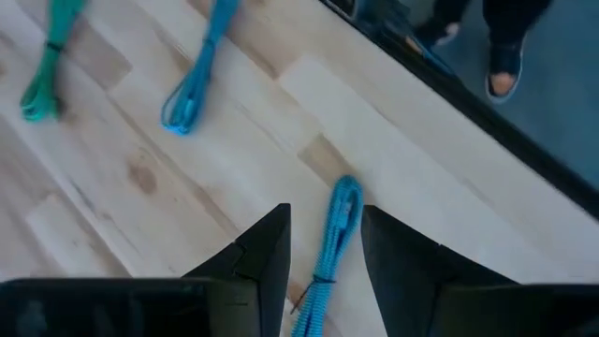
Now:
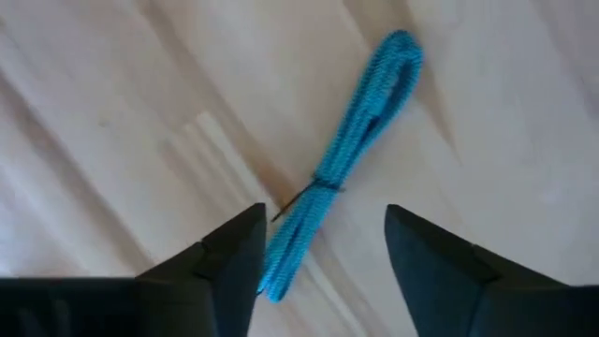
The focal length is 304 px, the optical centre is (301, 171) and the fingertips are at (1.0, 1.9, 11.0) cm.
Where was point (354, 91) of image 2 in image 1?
[325, 214]
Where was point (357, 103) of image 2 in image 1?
[330, 221]
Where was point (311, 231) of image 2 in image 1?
[320, 316]
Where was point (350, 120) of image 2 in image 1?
[328, 232]
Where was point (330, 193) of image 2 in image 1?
[326, 284]
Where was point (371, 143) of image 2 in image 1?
[343, 250]
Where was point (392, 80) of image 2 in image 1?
[347, 206]
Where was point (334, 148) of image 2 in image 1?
[322, 253]
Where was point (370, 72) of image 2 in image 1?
[333, 201]
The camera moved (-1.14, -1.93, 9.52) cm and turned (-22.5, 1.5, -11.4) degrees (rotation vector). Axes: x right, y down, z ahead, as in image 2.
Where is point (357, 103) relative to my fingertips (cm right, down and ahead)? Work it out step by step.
Match in image 1: (330, 221)
Lens distortion: small
Without the rotation = (330, 221) rotated by (22.5, -1.5, 11.4) degrees = (324, 105)
Parallax in x = 324 - 357 = -33 px
Pixels from centre = 324 - 301 = 23 px
Depth = (focal length * move right - pixels from centre * move ahead) / parallax = (304 * (-1.14) - 23 * 9.52) / (-33) = (-346.56 - 218.96) / (-33) = -565.52 / (-33) = 17.1 cm
Right of the camera = (x - centre x) * depth / focal length = (357 - 301) * 17.1 / 304 = 3.2 cm
Down from the camera = (y - centre y) * depth / focal length = (103 - 171) * 17.1 / 304 = -3.8 cm
Offset = (right, down, depth) - fingertips = (3.2, -3.8, 17.1) - (1.0, 1.9, 11.0) = (2.2, -5.7, 6.1) cm
Between the fingers? no
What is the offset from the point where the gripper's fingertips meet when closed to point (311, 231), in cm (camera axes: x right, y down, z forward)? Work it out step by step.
Match in image 1: (320, 316)
Lens distortion: small
Without the rotation = (320, 316) rotated by (22.5, -1.5, 11.4) degrees = (296, 188)
Parallax in y = 188 - 231 = -43 px
Pixels from centre = 188 - 171 = 17 px
Depth = (focal length * move down - pixels from centre * move ahead) / parallax = (304 * (-1.93) - 17 * 9.52) / (-43) = (-586.72 - 161.84) / (-43) = -748.56 / (-43) = 17.4 cm
Right of the camera = (x - centre x) * depth / focal length = (311 - 301) * 17.4 / 304 = 0.6 cm
Down from the camera = (y - centre y) * depth / focal length = (231 - 171) * 17.4 / 304 = 3.4 cm
Offset = (right, down, depth) - fingertips = (0.6, 3.4, 17.4) - (1.0, 1.9, 11.0) = (-0.4, 1.5, 6.4) cm
Between the fingers? no
